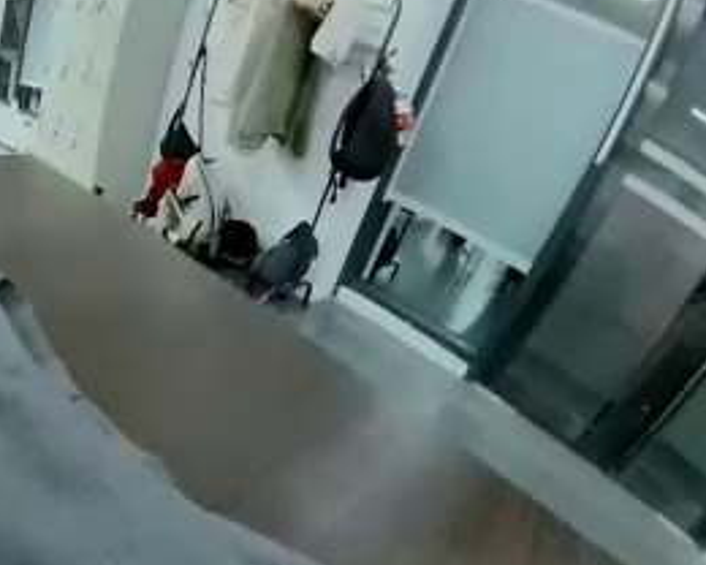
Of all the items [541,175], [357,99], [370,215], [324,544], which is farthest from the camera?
[370,215]

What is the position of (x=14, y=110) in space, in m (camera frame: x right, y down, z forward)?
(-4.001, -2.351, 4.055)

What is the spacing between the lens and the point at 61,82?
2365mm

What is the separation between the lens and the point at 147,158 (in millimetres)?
2660

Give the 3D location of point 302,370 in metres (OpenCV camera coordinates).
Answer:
(-0.033, 0.058, 0.266)

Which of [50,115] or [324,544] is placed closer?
[324,544]

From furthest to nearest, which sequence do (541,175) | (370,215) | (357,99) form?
(370,215), (541,175), (357,99)

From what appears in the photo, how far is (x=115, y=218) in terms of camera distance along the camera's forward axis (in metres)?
0.384

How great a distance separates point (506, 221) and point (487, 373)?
0.791 metres

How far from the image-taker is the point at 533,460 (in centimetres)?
177.0

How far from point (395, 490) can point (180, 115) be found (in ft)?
7.952

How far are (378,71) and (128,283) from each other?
5.311 feet

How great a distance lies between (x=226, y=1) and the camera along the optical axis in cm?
184.8

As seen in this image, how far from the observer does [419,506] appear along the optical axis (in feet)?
0.641

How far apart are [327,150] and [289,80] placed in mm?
412

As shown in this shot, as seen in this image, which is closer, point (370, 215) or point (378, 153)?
point (378, 153)

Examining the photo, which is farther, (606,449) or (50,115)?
(50,115)

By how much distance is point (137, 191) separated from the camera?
106.32 inches

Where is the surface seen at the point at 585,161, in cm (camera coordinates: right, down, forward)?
(108.3, -59.3, 186.0)

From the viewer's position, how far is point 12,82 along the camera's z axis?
413.0 centimetres

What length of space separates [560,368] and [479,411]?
489mm

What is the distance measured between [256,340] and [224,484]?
13.0cm

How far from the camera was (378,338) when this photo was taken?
223.2 centimetres
